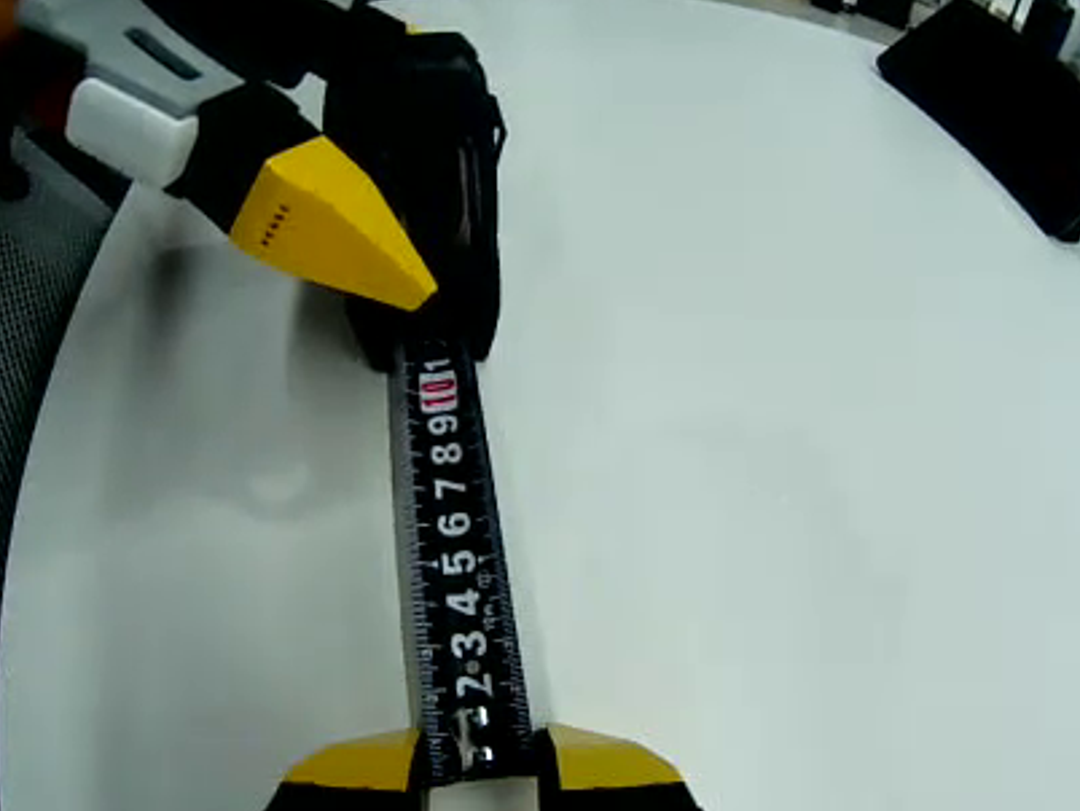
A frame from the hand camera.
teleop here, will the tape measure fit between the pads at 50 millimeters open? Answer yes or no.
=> Yes
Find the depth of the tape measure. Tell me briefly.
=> Roughly 126 millimeters from the viewpoint.
